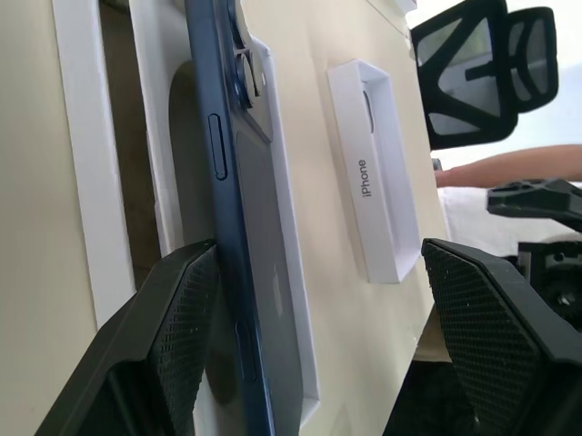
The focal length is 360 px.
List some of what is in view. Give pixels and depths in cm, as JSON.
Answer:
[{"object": "black chair", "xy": [481, 74], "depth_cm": 116.7}, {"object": "lid", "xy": [376, 182], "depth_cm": 29.1}]

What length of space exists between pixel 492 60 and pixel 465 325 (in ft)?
4.38

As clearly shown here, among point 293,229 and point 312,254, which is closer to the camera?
point 293,229

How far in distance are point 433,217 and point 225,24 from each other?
544 mm

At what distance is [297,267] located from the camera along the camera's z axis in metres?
0.18

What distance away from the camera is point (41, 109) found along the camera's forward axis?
0.322 ft

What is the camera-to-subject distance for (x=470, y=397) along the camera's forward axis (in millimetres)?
76

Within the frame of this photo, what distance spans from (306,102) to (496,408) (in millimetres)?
208

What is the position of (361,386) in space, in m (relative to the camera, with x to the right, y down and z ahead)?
(0.052, 0.126, 0.270)

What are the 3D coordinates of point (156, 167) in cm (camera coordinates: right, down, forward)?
(-3.8, -1.5, 10.1)

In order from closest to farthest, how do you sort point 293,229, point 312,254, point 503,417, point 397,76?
point 503,417, point 293,229, point 312,254, point 397,76

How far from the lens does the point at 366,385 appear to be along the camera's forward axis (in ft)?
0.91

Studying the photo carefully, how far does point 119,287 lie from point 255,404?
0.05 m

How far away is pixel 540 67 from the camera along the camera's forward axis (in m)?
1.08

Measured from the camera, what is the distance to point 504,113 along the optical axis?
118.3 cm

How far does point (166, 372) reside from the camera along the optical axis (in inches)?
2.45

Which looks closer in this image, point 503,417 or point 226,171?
point 503,417

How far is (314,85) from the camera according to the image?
9.92 inches
